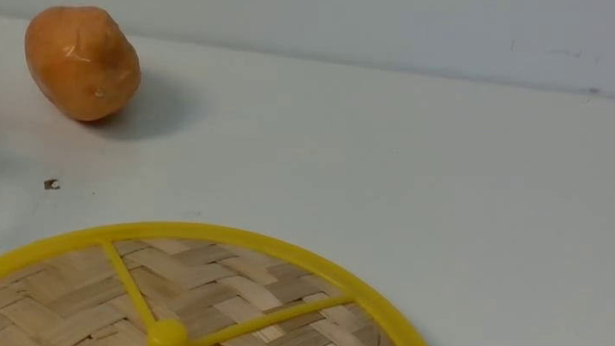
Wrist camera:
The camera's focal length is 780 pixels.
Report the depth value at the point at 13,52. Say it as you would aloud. fifty-six centimetres
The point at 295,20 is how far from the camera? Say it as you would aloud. sixty centimetres
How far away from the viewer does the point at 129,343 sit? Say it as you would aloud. twenty-eight centimetres
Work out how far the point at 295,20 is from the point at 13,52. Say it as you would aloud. twenty-one centimetres
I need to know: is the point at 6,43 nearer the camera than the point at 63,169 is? no
